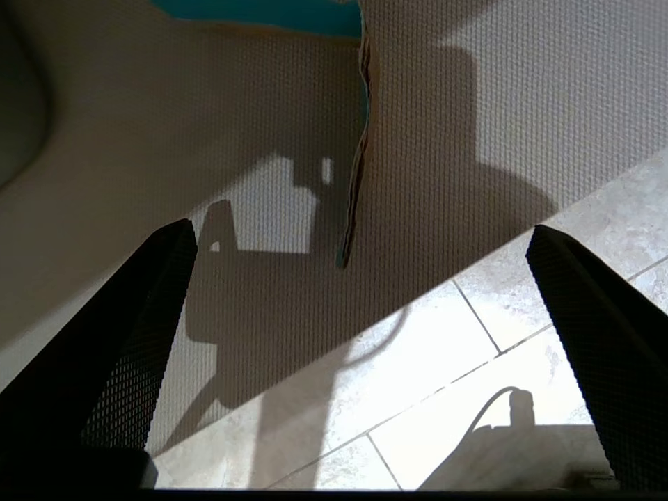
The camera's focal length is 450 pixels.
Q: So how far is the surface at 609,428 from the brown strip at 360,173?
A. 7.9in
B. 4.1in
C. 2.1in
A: B
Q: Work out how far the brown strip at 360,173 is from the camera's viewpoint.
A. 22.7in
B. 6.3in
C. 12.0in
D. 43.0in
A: B
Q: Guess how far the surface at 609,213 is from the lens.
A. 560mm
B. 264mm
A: A
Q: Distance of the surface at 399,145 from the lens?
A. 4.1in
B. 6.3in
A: B
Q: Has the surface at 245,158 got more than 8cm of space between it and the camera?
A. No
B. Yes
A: B
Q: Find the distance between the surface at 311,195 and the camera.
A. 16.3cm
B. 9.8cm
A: A
